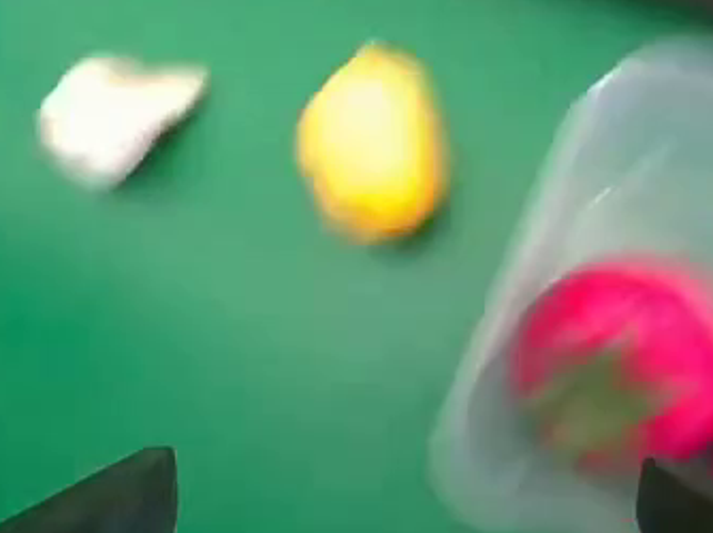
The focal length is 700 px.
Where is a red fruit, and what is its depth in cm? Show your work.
Position in the image: (626, 357)
Edges: (628, 259), (628, 459)
Apparent size = 459 - 259 = 200 px
Real size ≈ 6.1 cm
Distance from the camera = focal length × real size / apparent size = 700 × 6.1 / 200 = 21.4 cm
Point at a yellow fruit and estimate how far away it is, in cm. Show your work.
Position in the image: (370, 131)
Edges: (346, 65), (398, 236)
Apparent size = √((398 - 346)² + (236 - 65)²) = 179 px
Real size ≈ 6.7 cm
Distance from the camera = focal length × real size / apparent size = 700 × 6.7 / 179 = 26.2 cm
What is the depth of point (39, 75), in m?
0.34
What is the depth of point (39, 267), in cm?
33.9
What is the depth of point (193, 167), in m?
0.32
